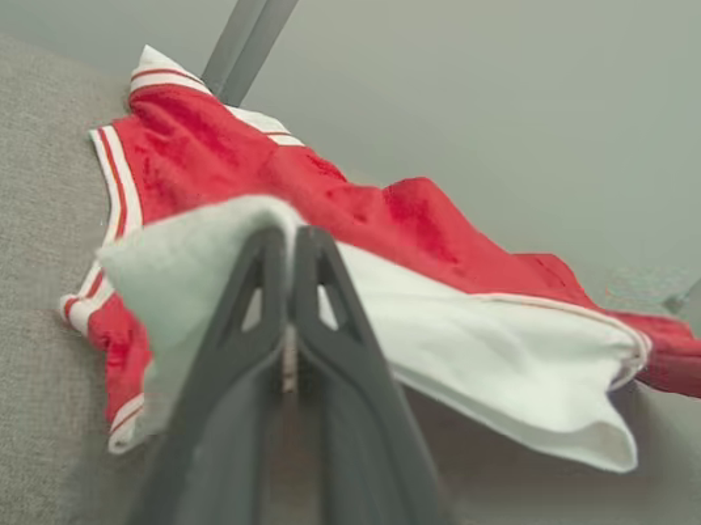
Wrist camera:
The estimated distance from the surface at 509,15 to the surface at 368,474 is 86.6 cm.
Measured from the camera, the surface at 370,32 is 80.3 cm away.
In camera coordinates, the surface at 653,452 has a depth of 44.1 cm.
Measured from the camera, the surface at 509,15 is 83.6 cm away.
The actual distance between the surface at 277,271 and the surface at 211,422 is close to 2.8 cm.
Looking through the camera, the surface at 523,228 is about 109.5 cm away.
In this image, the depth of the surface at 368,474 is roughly 6.8 cm.
